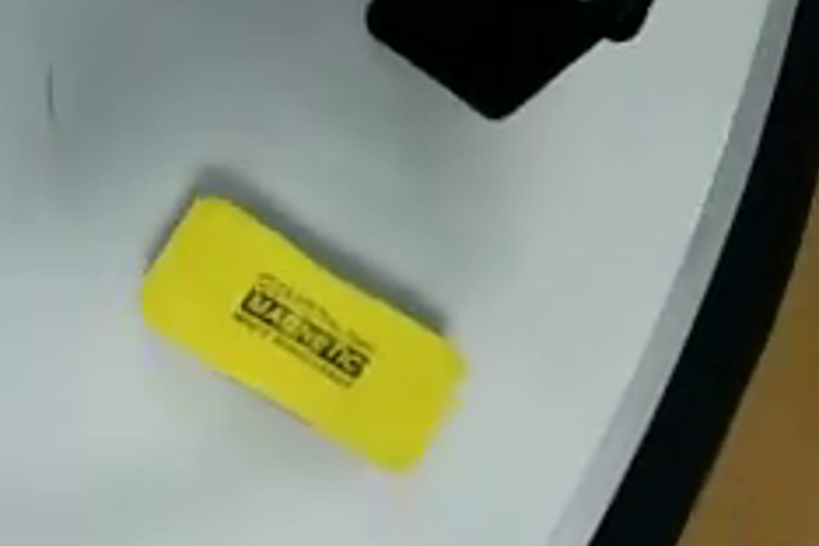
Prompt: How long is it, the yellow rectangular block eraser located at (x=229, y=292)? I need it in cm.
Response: ~10.9 centimeters.

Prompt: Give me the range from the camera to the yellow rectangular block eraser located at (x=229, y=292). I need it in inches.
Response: ~9.4 inches.

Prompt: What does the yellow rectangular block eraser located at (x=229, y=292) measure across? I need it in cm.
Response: ~4.5 centimeters.

